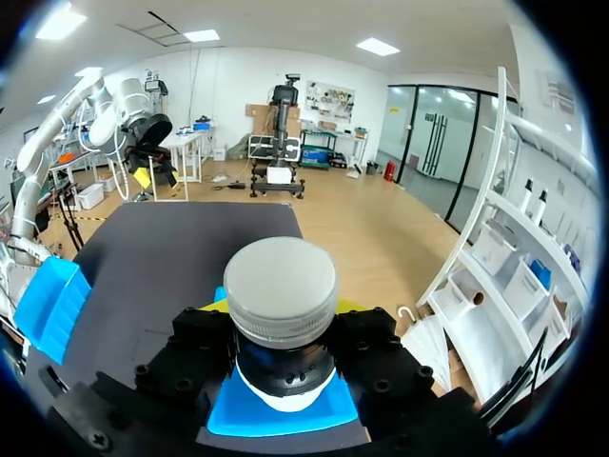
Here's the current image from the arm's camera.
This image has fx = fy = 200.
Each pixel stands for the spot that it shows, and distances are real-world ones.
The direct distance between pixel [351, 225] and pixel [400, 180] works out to 2.37 m.
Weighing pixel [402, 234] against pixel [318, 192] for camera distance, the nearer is pixel [402, 234].
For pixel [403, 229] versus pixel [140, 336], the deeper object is pixel [403, 229].
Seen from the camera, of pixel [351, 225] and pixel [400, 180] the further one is pixel [400, 180].
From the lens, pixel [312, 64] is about 3.09 m away.
